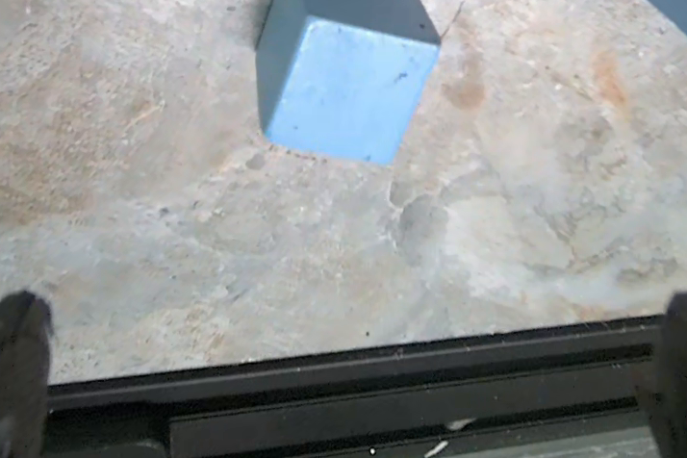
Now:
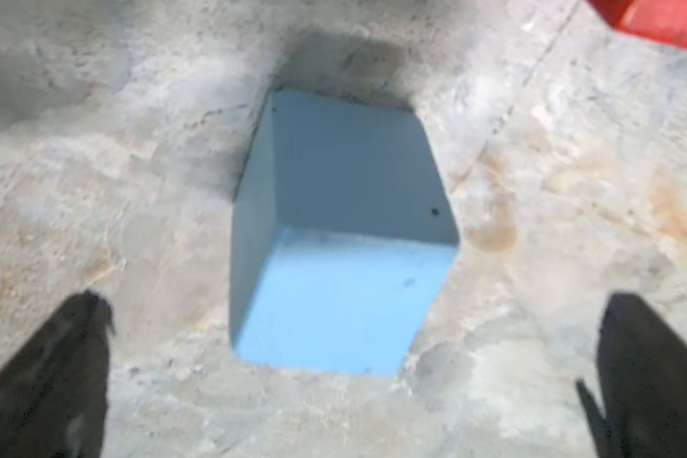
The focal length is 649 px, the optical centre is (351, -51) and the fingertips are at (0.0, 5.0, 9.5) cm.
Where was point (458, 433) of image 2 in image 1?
[434, 290]
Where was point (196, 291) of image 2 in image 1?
[221, 134]
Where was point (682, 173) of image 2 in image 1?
[617, 42]
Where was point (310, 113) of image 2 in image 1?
out of view
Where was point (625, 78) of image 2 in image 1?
out of view
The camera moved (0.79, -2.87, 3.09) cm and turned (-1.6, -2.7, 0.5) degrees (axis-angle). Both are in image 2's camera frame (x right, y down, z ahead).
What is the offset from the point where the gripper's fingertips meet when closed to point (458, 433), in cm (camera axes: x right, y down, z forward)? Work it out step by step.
Same point in image 1: (434, 290)
Lens distortion: small
With the camera's turn undone = (434, 290) rotated by (1.6, 2.7, -0.5) degrees = (467, 269)
Disparity in y = 269 - 433 = -164 px
Pixels from centre = 269 - (-51) = 320 px
Depth = (focal length * move down - pixels from centre * move ahead) / disparity = (649 * (-2.87) - 320 * 3.09) / (-164) = (-1862.63 - 988.8) / (-164) = -2851.43 / (-164) = 17.4 cm
Right of the camera: about 2.9 cm
Down from the camera: about 12.2 cm
From the fingertips = (right, down, depth) - fingertips = (2.9, 12.2, 17.4) - (0.0, 5.0, 9.5) = (2.9, 7.2, 7.9) cm
Between the fingers? no
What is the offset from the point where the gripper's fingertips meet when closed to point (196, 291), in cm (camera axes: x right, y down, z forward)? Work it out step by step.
Same point in image 1: (221, 134)
Lens distortion: small
With the camera's turn undone = (221, 134) rotated by (1.6, 2.7, -0.5) degrees = (255, 114)
Disparity in y = 114 - 291 = -177 px
Pixels from centre = 114 - (-51) = 165 px
Depth = (focal length * move down - pixels from centre * move ahead) / disparity = (649 * (-2.87) - 165 * 3.09) / (-177) = (-1862.63 - 509.85) / (-177) = -2372.48 / (-177) = 13.4 cm
Right of the camera: about -3.2 cm
Down from the camera: about 6.6 cm
From the fingertips = (right, down, depth) - fingertips = (-3.2, 6.6, 13.4) - (0.0, 5.0, 9.5) = (-3.2, 1.6, 3.9) cm
Between the fingers? no
